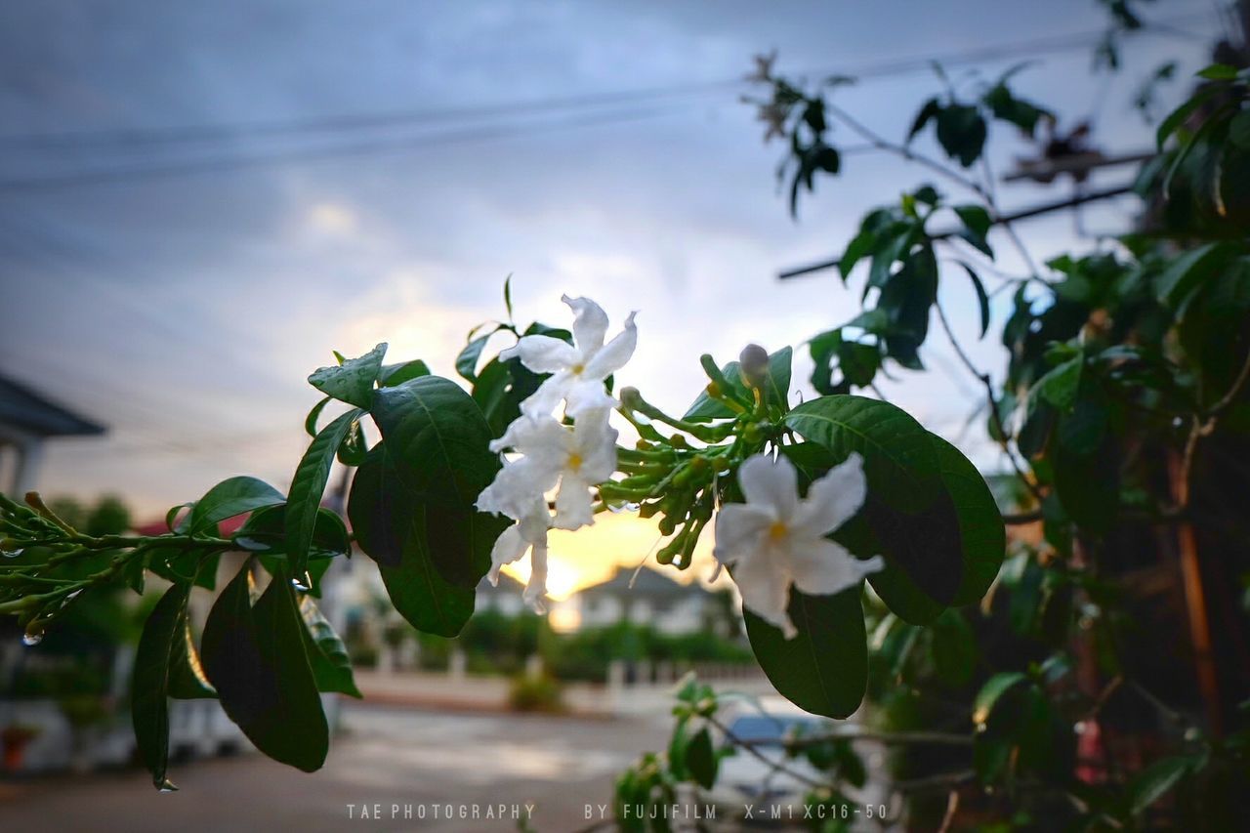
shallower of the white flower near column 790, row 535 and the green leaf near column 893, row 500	The white flower.
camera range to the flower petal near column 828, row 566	10.0 in.
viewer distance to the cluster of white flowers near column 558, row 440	11.3 in.
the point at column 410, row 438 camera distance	12.8 in.
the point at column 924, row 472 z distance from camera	11.8 in.
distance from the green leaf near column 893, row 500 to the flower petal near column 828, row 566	2.2 in.
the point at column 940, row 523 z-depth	12.1 in.
